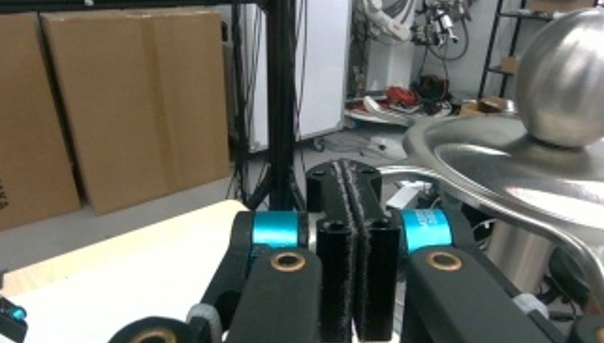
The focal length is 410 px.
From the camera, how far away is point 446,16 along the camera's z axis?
9.646 ft

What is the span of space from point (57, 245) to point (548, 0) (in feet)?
10.441

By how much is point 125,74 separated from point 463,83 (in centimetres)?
257.8

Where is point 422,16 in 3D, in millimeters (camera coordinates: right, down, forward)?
(865, -1117, 2967)

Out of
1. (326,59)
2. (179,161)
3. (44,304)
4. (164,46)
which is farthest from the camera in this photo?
(326,59)

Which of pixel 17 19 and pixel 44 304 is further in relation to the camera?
pixel 17 19

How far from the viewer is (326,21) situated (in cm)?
244.6

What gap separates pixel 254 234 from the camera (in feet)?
0.284

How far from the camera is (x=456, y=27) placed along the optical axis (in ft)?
10.495

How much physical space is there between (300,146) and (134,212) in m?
1.139

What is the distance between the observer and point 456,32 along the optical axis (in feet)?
10.558

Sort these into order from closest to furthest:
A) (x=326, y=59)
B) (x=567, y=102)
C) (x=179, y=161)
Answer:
1. (x=567, y=102)
2. (x=179, y=161)
3. (x=326, y=59)

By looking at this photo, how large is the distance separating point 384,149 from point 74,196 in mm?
1823

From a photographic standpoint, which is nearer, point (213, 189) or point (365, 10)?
point (213, 189)

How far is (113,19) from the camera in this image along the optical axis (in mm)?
1710

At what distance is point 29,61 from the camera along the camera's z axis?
5.409 ft

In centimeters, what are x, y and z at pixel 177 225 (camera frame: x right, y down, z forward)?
(-24.1, 10.4, 79.0)

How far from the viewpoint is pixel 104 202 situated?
1949 mm

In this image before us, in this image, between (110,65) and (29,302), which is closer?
(29,302)

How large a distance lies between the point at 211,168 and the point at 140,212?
17.55 inches

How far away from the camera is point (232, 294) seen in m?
0.074

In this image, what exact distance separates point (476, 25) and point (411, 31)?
24.28 inches

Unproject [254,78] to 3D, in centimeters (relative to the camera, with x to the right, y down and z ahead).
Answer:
(-20.1, -39.7, 175.3)
